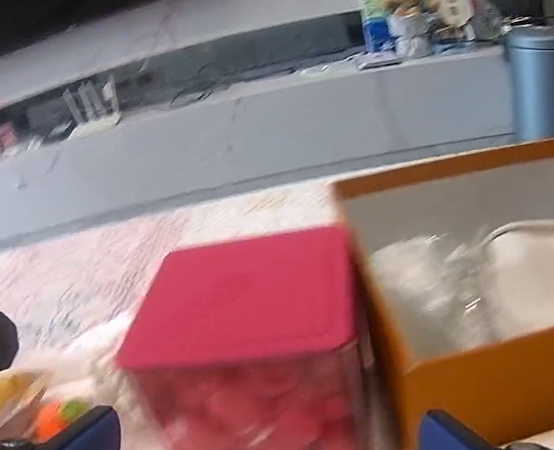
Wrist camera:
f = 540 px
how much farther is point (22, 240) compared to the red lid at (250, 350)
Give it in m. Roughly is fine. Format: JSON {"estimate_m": 1.67}
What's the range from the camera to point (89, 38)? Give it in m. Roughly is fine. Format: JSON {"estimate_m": 1.87}
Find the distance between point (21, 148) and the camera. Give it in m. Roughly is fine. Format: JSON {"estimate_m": 1.93}
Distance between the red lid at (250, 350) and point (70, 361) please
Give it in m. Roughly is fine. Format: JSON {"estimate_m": 0.23}
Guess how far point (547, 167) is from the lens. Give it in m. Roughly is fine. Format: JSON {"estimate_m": 0.39}
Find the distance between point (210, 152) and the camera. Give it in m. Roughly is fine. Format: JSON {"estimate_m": 1.82}
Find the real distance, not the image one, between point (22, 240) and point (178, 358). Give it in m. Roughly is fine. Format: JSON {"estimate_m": 1.90}
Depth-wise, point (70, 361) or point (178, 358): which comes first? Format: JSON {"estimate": "point (178, 358)"}
